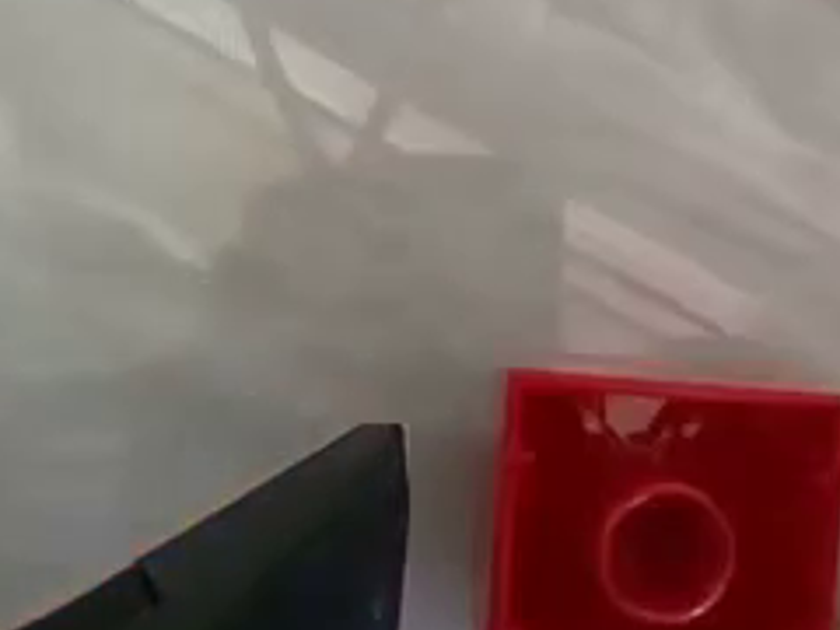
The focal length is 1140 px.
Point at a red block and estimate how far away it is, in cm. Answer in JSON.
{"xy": [666, 509], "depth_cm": 11.2}
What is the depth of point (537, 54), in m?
0.12
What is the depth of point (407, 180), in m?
0.12
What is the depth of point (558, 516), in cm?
11.3
